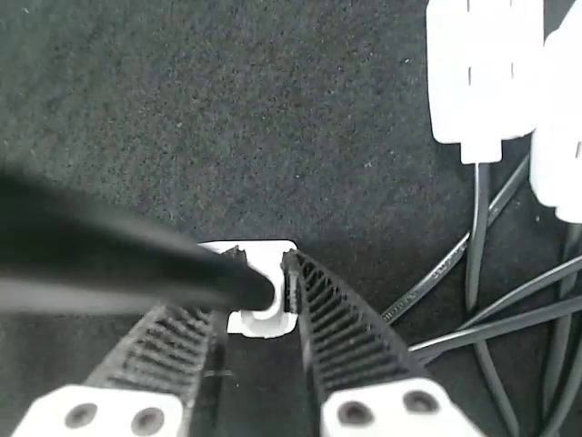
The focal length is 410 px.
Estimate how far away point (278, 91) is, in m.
0.135
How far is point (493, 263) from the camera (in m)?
0.133
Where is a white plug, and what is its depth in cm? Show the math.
Location: (484, 43)
Opposite edges: (428, 81), (536, 81)
Size in pixels = 536 - 428 = 108 px
Physical size ~ 2.9 cm
Distance from the camera = focal length * physical size / size in pixels = 410 * 2.9 / 108 = 11.0 cm
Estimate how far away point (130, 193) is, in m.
0.148
